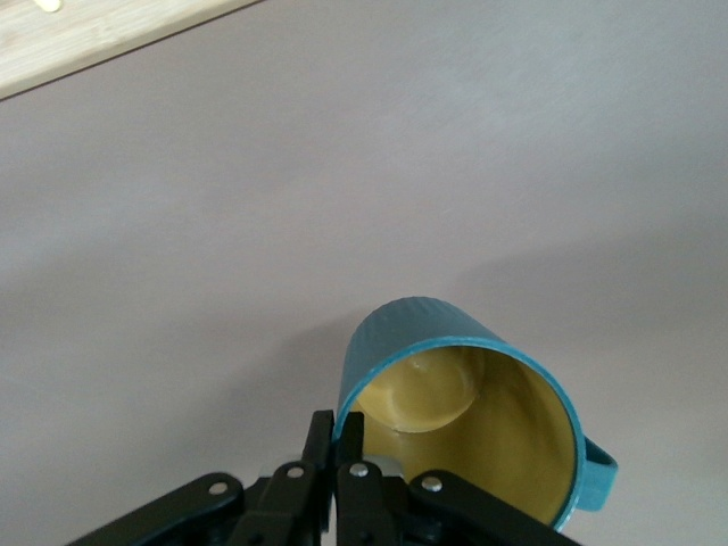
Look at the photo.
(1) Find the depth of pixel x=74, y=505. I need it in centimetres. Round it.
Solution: 38 centimetres, roughly.
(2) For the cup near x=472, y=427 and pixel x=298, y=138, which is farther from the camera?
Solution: Pixel x=298, y=138, it's more distant.
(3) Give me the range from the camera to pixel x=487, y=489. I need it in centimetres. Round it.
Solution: Pixel x=487, y=489 sits about 17 centimetres away.
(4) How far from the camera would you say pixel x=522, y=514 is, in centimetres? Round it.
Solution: Depth: 10 centimetres.
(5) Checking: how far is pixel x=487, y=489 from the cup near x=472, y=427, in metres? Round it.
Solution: That's roughly 0.04 metres.
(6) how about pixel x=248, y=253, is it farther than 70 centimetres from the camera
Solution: no
